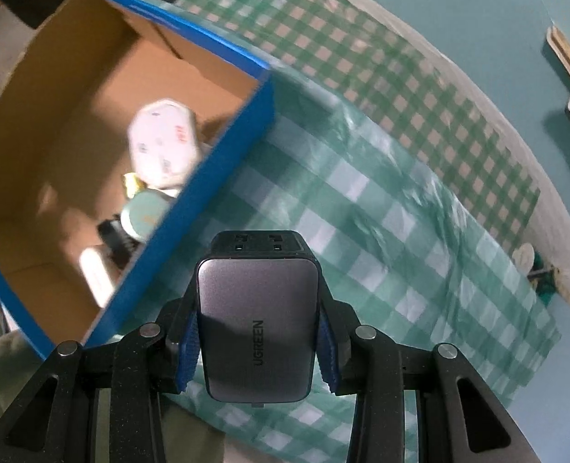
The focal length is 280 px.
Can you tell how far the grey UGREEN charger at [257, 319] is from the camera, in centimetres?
Around 10cm.
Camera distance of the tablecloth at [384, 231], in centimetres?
28cm from the camera.
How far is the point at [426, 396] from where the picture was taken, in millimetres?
Estimated at 68mm.
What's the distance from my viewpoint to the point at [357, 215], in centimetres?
It's about 27cm away.
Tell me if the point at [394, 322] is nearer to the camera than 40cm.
Yes.
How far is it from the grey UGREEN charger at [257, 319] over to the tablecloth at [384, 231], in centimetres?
Straight line: 21cm.
